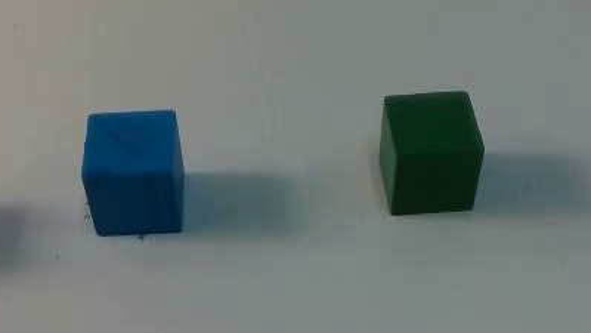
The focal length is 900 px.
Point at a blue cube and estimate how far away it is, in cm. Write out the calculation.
Pixel: (133, 173)
Edges: (129, 111), (135, 234)
Apparent size = sqrt((135 - 129)**2 + (234 - 111)**2) = 123 px
True size ~ 6.9 cm
Distance = focal length * true size / apparent size = 900 * 6.9 / 123 = 50.5 cm
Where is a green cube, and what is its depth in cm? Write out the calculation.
Pixel: (432, 153)
Edges: (428, 94), (435, 212)
Apparent size = sqrt((435 - 428)**2 + (212 - 94)**2) = 118 px
True size ~ 6.8 cm
Distance = focal length * true size / apparent size = 900 * 6.8 / 118 = 51.9 cm
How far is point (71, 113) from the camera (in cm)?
58.8
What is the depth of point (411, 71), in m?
0.608
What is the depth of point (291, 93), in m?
0.596
